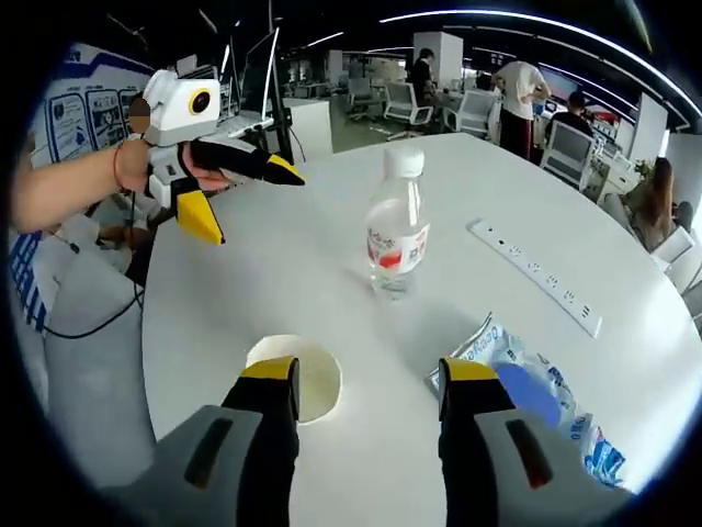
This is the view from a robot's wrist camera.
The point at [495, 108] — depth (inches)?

Approximately 81.4 in.

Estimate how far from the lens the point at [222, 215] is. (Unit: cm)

Approximately 42.4 cm.

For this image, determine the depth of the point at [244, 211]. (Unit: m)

Approximately 0.430 m.

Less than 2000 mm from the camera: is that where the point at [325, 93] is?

No.

